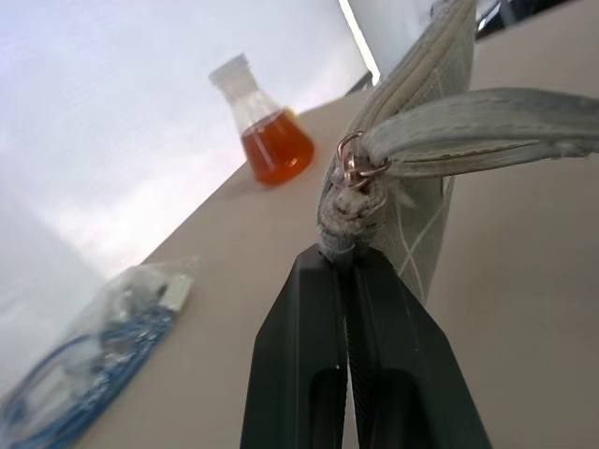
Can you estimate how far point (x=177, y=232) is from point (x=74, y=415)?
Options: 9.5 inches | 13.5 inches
13.5 inches
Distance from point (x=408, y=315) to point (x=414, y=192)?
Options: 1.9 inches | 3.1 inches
1.9 inches
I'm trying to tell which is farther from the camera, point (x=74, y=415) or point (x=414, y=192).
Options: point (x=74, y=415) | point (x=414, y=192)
point (x=74, y=415)
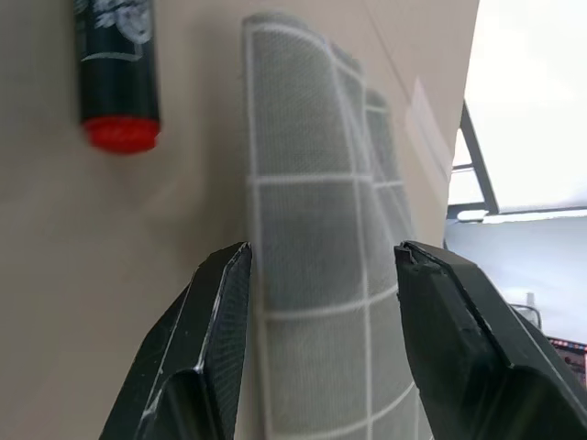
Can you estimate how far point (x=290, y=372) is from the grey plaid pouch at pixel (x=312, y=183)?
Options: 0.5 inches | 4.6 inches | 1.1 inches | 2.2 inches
2.2 inches
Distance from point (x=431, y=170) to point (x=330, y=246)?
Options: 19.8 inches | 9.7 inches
9.7 inches
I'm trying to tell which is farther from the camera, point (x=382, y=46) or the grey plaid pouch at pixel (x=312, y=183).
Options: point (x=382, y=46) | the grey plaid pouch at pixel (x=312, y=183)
point (x=382, y=46)
